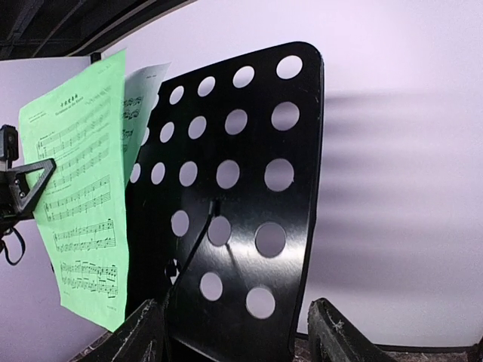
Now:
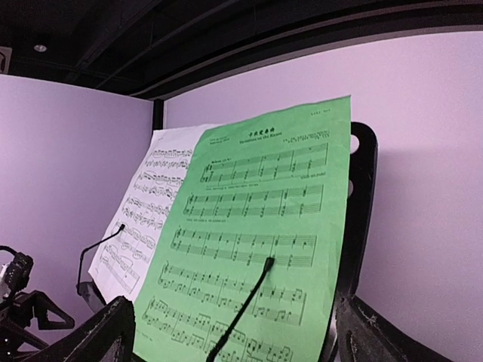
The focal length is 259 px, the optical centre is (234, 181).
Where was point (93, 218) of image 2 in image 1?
hidden
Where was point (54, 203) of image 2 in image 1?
hidden
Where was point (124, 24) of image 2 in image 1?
out of view
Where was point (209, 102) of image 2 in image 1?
[146, 45]
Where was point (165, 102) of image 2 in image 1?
[102, 54]
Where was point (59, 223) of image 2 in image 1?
hidden
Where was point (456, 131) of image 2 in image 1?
[409, 48]
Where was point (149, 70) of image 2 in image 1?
[84, 25]
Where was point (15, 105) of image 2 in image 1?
out of view
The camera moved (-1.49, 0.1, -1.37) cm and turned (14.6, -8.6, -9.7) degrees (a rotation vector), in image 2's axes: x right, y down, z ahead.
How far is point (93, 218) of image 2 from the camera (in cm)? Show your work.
Same point in image 1: hidden, so can't triangulate
Depth by eye ≈ 73.5 cm
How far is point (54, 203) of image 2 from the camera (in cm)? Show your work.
Same point in image 1: hidden, so can't triangulate
Depth by eye ≈ 63.8 cm
